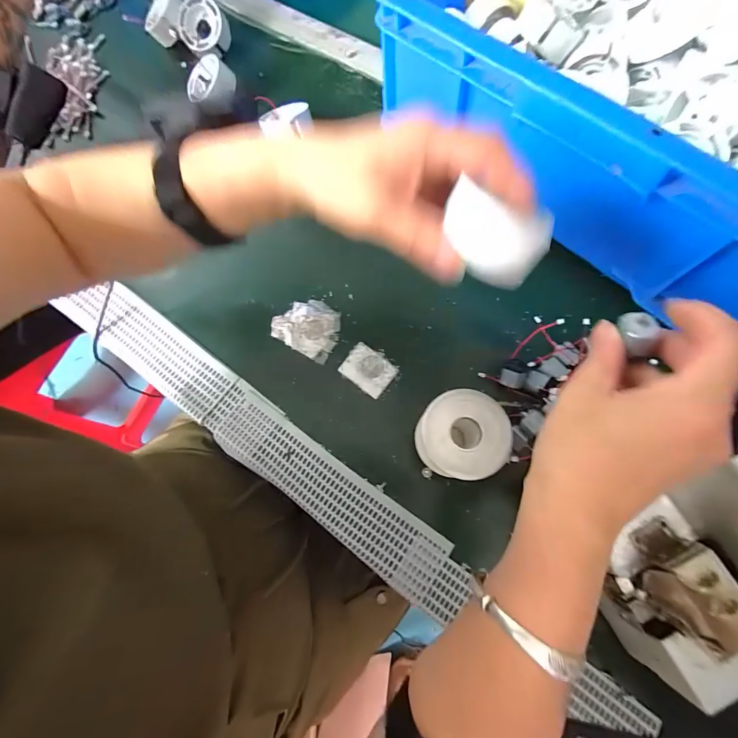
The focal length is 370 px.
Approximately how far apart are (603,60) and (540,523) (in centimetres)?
38.1

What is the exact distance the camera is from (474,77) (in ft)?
0.904

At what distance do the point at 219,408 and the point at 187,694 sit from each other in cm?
20.8

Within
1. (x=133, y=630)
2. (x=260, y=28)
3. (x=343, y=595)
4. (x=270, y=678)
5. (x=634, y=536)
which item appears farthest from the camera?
(x=260, y=28)

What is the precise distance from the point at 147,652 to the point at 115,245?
246 mm

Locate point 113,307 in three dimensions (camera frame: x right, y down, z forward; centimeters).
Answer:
(-26.0, -6.3, 37.3)

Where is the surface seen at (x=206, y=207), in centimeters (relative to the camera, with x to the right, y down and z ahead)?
(-10.2, -10.1, 22.9)

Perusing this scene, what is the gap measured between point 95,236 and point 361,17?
55.4 centimetres

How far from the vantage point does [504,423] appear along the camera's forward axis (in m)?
0.262

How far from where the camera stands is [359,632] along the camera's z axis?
1.365 ft

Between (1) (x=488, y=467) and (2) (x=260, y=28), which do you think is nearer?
(1) (x=488, y=467)

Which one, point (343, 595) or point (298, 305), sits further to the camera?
point (343, 595)

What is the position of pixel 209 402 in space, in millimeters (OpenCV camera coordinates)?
(-149, 31, 343)

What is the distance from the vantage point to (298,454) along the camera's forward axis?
0.328 metres

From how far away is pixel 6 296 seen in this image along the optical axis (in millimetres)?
238

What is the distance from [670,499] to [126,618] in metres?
0.307

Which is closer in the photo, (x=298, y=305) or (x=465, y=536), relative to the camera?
(x=465, y=536)

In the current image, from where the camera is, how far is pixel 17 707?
129 mm

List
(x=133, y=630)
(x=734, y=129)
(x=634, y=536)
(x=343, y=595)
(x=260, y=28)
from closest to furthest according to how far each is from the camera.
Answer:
(x=133, y=630), (x=634, y=536), (x=734, y=129), (x=343, y=595), (x=260, y=28)

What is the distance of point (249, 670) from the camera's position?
1.058 feet

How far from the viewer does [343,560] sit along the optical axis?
16.69 inches

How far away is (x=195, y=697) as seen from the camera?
0.616 ft

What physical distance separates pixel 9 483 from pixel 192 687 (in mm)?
135
